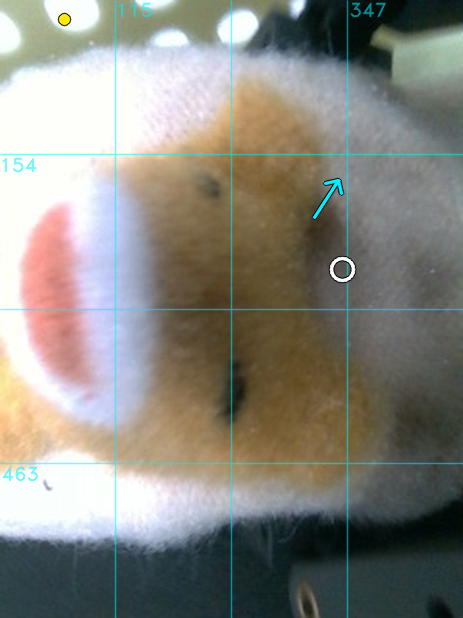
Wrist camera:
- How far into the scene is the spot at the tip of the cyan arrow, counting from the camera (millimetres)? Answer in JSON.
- {"value_mm": 67}
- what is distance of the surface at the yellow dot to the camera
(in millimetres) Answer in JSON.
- {"value_mm": 77}
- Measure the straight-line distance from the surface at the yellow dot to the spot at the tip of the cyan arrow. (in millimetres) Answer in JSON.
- {"value_mm": 57}
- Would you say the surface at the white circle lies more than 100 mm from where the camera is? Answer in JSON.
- {"value": false}
